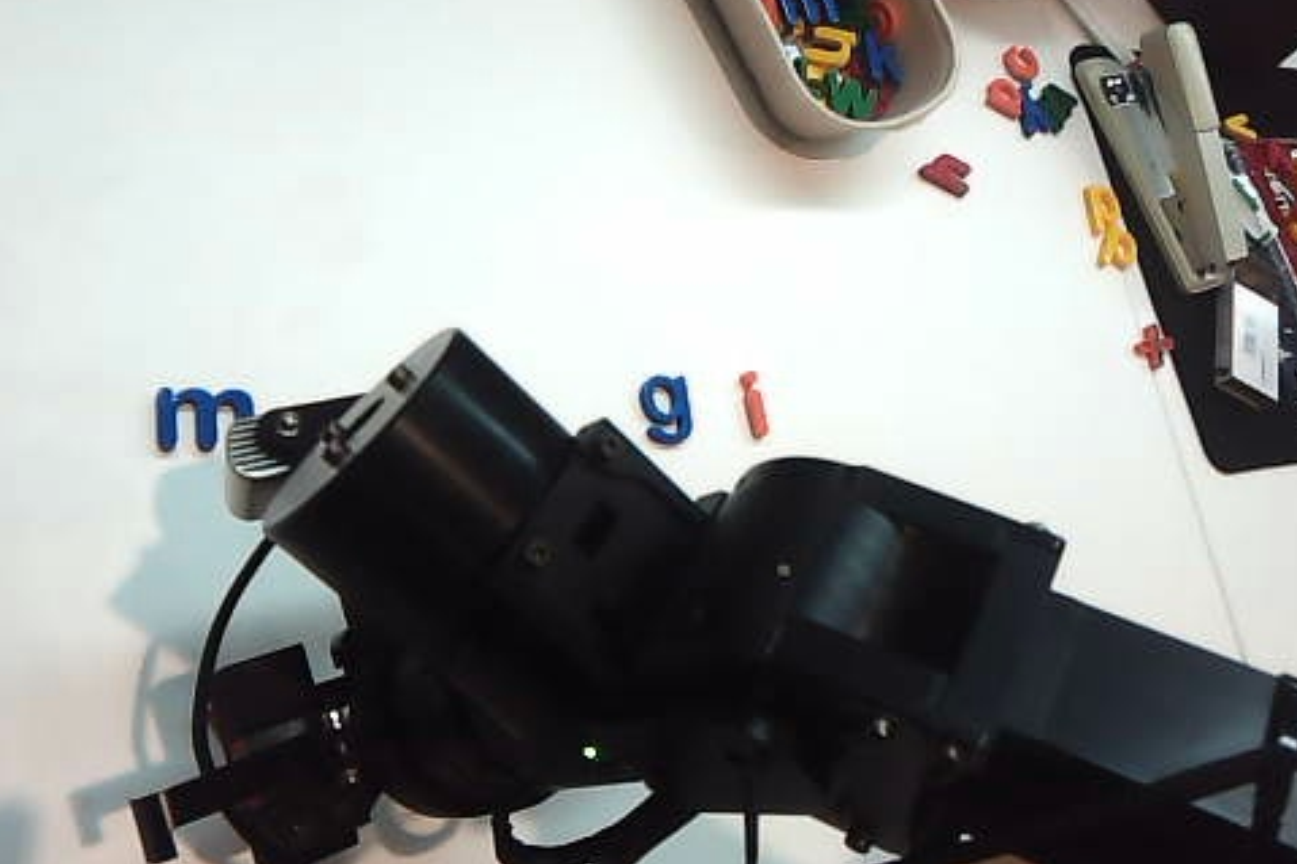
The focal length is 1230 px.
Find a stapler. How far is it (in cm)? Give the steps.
Position in the image: (1157, 115)
Endpoints: (1137, 63), (1204, 291)
Size in pixels = √((1204 - 1137)² + (291 - 63)²) = 238 px
Actual size ≈ 14.8 cm
Distance from the camera = focal length · actual size / size in pixels = 1230 · 14.8 / 238 = 76.5 cm
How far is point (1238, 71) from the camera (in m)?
0.857
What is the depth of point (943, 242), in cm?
67.4
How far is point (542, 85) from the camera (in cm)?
58.2
